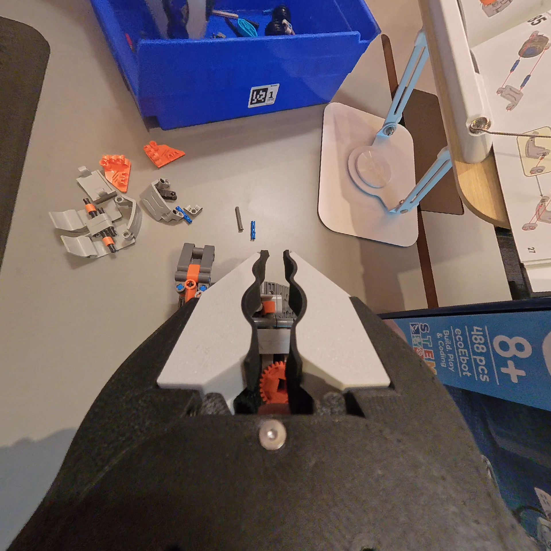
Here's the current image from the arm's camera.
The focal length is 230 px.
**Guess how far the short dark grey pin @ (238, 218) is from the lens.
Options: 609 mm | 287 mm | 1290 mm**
287 mm

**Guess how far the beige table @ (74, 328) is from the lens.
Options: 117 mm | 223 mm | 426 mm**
223 mm

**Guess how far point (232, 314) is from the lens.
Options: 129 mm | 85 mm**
85 mm

